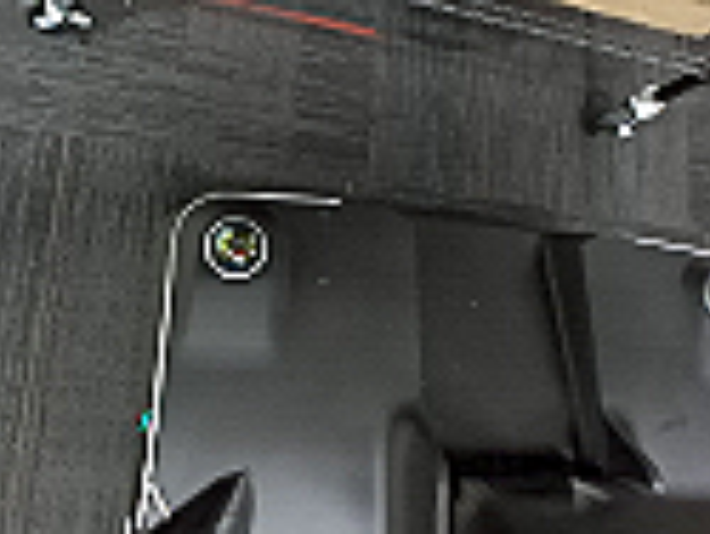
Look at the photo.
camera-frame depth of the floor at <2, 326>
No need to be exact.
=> 612mm
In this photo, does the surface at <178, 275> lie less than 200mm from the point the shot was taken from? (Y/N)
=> N
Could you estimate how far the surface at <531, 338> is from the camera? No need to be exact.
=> 556mm
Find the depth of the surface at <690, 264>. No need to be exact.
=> 606mm
